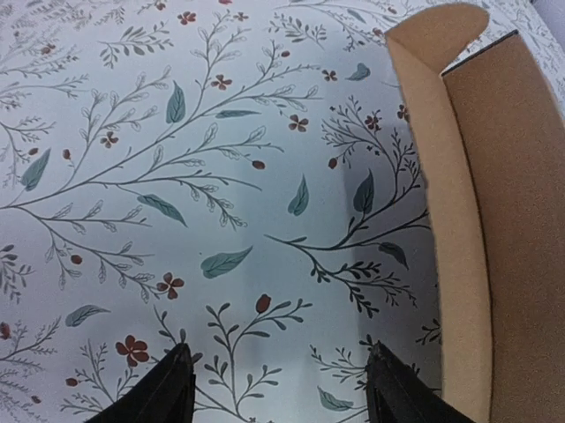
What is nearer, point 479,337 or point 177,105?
point 479,337

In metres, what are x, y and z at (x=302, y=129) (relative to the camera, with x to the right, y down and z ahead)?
(0.015, -0.053, 0.200)

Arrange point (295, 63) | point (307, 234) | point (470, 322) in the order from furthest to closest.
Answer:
point (295, 63) > point (307, 234) > point (470, 322)

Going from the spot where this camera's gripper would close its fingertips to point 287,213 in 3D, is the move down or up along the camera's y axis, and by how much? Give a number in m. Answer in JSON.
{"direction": "up", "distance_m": 0.048}

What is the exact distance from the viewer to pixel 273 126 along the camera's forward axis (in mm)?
197

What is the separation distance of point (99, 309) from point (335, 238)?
0.151 metres

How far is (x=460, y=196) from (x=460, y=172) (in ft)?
0.049

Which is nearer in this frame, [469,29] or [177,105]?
[469,29]

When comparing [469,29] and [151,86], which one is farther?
[151,86]

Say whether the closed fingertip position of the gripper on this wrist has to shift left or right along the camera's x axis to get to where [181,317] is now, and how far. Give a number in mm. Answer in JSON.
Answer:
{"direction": "left", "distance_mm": 56}

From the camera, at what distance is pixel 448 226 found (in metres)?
0.118

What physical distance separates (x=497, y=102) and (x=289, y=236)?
145 mm

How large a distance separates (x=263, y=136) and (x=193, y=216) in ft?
0.226

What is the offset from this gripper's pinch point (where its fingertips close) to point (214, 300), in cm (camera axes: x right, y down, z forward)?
(-3.8, 0.1, 7.0)

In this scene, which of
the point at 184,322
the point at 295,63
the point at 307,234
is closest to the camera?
the point at 184,322

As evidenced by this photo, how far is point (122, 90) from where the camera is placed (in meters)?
0.184

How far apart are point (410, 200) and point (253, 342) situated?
14.2 cm

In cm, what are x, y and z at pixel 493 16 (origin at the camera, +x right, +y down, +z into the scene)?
(33.4, -29.8, 32.2)

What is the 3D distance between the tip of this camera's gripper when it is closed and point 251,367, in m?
0.077

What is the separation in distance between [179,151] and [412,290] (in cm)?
17.8

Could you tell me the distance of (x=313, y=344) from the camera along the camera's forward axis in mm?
166

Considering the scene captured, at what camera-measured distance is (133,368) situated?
0.143 metres

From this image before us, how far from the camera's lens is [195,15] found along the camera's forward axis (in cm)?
21.2

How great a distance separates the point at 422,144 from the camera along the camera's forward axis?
120mm

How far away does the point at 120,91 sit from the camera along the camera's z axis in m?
0.184

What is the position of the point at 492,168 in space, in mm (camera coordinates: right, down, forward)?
(114, -20, 133)

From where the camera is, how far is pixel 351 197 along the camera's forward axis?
19.4 centimetres
